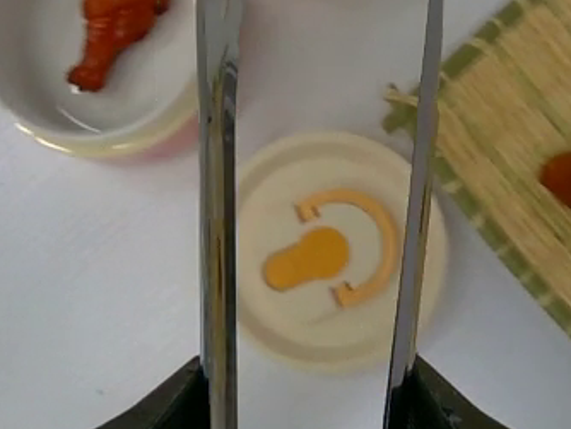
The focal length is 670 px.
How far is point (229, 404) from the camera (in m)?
0.338
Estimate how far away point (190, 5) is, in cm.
32.2
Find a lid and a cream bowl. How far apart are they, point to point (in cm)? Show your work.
Lid: pixel (323, 197), depth ~ 31.8 cm
Cream bowl: pixel (23, 4), depth ~ 30.8 cm
Gap across the image ~ 16.6 cm
Depth gap = 31.8 - 30.8 = 1.0 cm
Total distance = sqrt(gap across the image**2 + depth gap**2) = sqrt(16.6**2 + 1.0**2) = 16.6 cm
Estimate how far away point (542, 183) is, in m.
0.313
